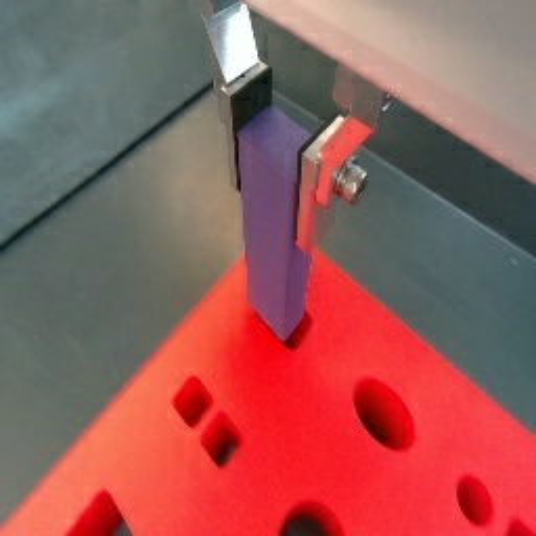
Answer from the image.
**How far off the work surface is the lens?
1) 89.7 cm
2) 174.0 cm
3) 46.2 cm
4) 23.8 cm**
4)

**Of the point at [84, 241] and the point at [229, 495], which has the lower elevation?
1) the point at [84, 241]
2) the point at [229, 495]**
1)

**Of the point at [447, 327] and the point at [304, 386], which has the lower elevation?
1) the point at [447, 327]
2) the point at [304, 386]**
1)

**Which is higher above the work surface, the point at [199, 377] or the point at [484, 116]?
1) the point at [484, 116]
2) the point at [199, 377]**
1)

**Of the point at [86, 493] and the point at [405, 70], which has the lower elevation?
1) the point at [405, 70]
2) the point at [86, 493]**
2)

